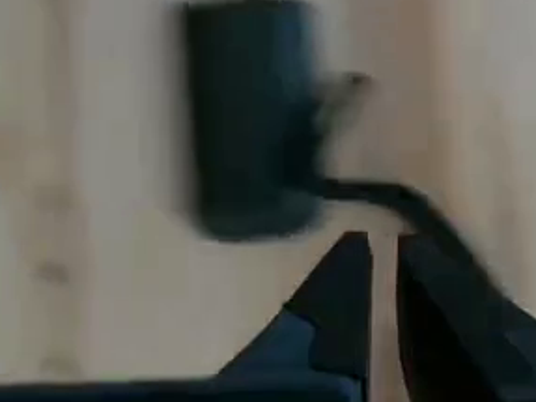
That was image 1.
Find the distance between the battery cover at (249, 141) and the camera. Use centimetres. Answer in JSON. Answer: {"estimate_cm": 17.7}
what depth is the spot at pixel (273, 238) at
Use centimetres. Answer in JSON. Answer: {"estimate_cm": 18.0}
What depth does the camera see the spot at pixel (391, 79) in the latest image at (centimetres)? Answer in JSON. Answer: {"estimate_cm": 17.9}
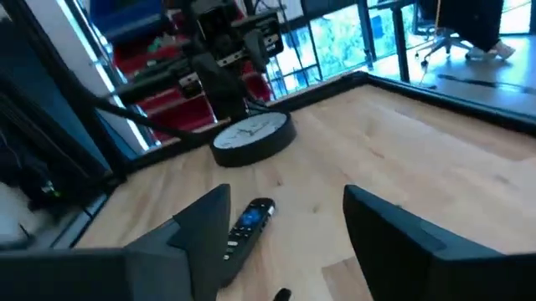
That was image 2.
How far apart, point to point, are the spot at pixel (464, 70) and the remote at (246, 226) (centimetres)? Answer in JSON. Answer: {"estimate_cm": 299.7}
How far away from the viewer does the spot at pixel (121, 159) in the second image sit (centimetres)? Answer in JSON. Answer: {"estimate_cm": 70.8}
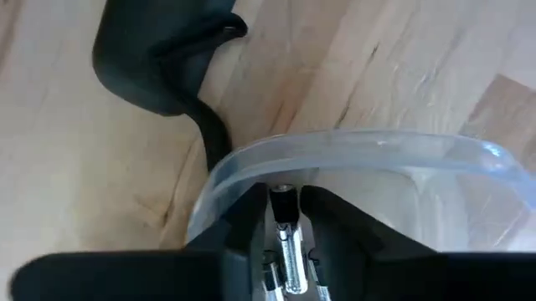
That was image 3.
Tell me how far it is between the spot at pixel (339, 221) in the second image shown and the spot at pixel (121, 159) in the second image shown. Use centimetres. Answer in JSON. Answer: {"estimate_cm": 61.0}
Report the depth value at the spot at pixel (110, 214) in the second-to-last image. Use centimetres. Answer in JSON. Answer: {"estimate_cm": 55.8}
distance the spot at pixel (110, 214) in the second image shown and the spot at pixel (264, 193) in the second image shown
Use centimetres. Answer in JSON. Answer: {"estimate_cm": 34.7}
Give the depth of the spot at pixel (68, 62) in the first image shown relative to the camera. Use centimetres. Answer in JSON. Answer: {"estimate_cm": 17.8}
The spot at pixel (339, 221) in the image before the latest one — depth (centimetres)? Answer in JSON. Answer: {"estimate_cm": 32.5}
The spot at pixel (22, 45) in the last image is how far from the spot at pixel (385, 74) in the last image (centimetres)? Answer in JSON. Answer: {"estimate_cm": 13.0}
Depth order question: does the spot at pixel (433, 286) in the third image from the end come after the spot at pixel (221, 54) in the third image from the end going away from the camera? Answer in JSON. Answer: {"estimate": false}
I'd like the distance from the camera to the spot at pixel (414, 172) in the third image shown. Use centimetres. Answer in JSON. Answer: {"estimate_cm": 9.8}
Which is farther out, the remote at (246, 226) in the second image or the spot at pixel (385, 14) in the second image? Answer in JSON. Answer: {"estimate": "spot at pixel (385, 14) in the second image"}
